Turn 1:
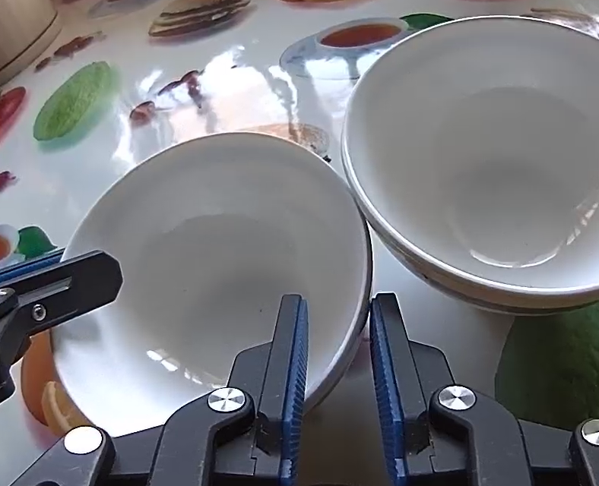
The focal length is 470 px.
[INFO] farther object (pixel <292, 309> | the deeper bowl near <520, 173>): The deeper bowl near <520, 173>
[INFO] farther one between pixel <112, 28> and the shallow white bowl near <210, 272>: Pixel <112, 28>
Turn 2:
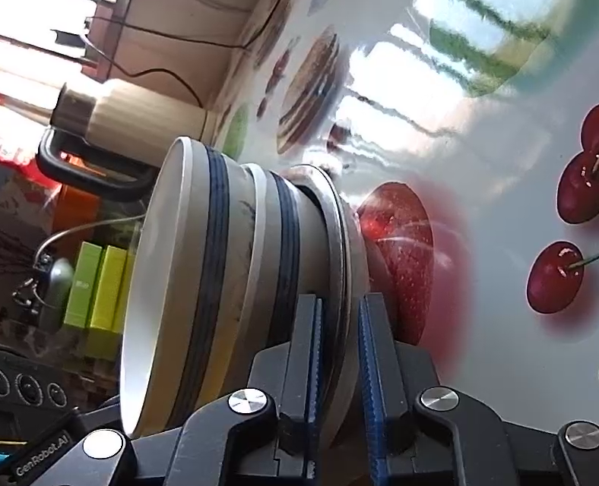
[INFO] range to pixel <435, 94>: 0.17 m
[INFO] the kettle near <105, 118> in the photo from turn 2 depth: 0.59 m
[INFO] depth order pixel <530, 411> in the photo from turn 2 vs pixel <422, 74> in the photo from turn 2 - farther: Pixel <422, 74> in the photo from turn 2
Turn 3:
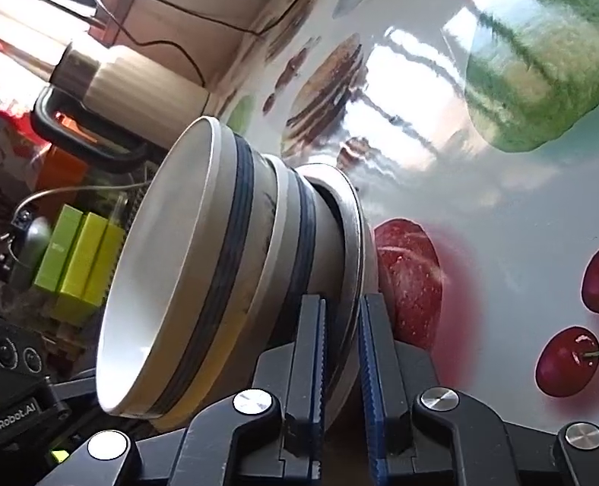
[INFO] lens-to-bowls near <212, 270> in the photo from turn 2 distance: 0.12 m
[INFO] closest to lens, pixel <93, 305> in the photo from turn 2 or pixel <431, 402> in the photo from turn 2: Pixel <431, 402> in the photo from turn 2
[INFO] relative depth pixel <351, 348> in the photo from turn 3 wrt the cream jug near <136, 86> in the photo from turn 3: -0.45 m
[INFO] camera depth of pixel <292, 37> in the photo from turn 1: 0.30 m
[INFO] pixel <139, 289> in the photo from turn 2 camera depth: 0.20 m
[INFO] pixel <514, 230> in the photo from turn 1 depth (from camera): 0.15 m
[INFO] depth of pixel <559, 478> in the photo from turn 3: 0.06 m
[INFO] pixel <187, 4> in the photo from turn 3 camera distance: 0.69 m
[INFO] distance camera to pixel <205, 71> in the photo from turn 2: 0.78 m
